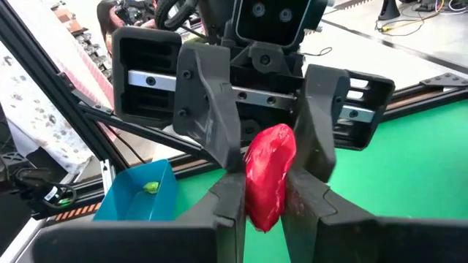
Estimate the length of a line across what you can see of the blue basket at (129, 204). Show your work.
Actual span ≈ 13.4 cm
Edge pixels: (110, 189), (176, 190)
Span in pixels = √((176 - 110)² + (190 - 189)²) = 66 px
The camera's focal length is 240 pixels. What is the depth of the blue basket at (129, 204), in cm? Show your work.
Distance = focal length · actual span / span in pixels = 240 · 13.4 / 66 = 48.7 cm
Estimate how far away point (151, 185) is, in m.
0.517
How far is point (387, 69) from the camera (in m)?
2.310
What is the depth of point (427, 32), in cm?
267.3
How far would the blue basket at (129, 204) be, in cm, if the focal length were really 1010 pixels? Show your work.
Distance = focal length · actual span / span in pixels = 1010 · 13.4 / 66 = 205.1 cm
